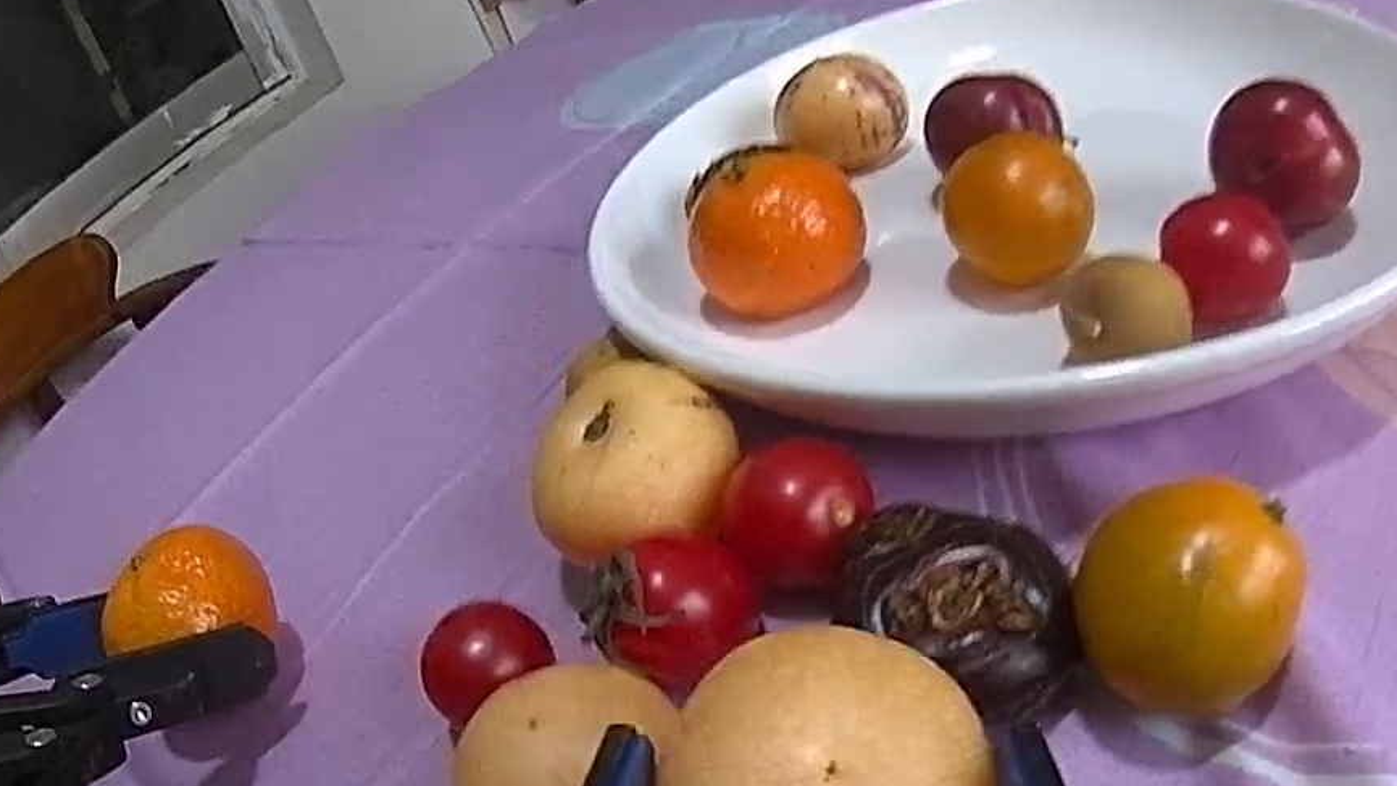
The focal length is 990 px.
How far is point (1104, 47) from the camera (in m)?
0.33
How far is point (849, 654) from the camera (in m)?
0.12
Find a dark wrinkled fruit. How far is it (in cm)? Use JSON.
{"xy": [968, 589], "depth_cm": 16.6}
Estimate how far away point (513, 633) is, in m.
0.19
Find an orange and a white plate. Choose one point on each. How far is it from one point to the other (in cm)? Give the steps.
Orange: pixel (779, 226), depth: about 24.0 cm
White plate: pixel (1138, 58), depth: about 32.2 cm
Gap across the image: about 15.7 cm
Depth gap = 32.2 - 24.0 = 8.2 cm
Distance = sqrt(gap across the image^2 + depth gap^2) = sqrt(15.7^2 + 8.2^2) = 17.7 cm
